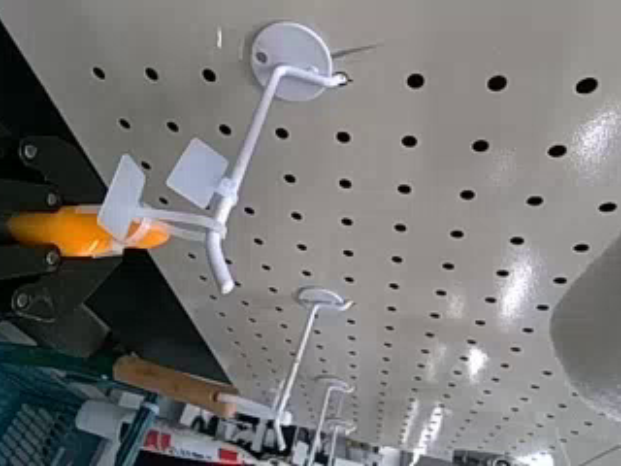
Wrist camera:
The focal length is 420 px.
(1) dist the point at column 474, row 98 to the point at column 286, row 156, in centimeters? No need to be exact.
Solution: 9 cm
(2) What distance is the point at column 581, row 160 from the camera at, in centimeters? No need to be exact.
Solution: 17 cm
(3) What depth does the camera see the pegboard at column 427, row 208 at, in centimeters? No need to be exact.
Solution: 21 cm
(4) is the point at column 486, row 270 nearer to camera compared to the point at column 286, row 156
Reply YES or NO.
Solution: NO
